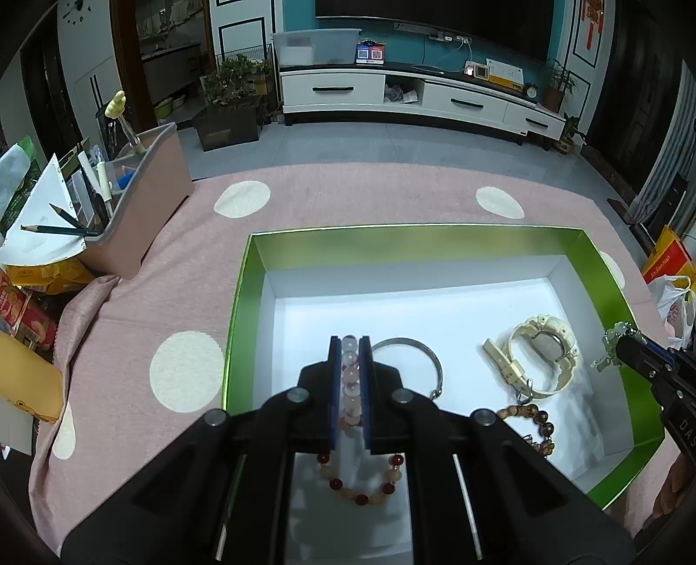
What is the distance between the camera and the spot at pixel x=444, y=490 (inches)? 1.5 inches
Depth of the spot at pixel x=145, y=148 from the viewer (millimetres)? 233 millimetres
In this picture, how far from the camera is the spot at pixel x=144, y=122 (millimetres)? 1551 millimetres
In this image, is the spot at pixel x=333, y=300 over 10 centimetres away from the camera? Yes
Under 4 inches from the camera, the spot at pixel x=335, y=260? No
